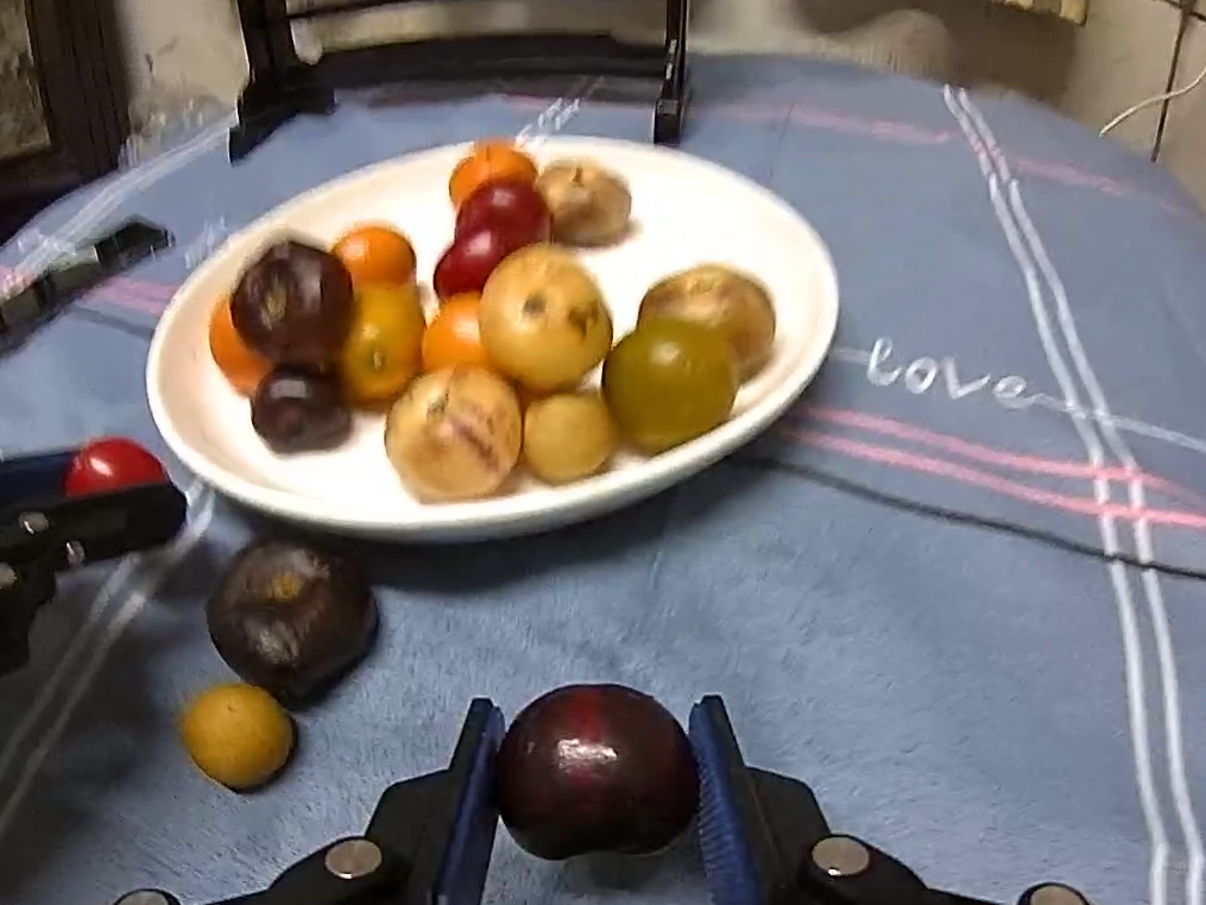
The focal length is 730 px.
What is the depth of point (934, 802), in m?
0.148
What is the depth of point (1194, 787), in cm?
13.8
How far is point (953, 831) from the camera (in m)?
0.142
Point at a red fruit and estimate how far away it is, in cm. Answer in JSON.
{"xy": [105, 464], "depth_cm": 16.1}
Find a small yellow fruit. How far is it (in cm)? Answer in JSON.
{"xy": [237, 733], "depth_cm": 14.7}
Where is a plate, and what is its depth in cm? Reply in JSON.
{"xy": [699, 212], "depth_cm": 30.0}
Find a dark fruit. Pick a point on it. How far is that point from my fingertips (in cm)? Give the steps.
Where the fingertips would meet: at (607, 736), depth ≈ 12.9 cm
Dark fruit: at (593, 765), depth ≈ 10.2 cm
Ahead = object depth − fingertip depth = 10.2 − 12.9 = -2.7 cm
Right of the fingertips ≈ -0.2 cm
Down from the fingertips ≈ -0.3 cm
Distance = √(ahead² + right² + down²) = √((-2.7)² + (-0.2)² + (-0.3)²) = 2.7 cm
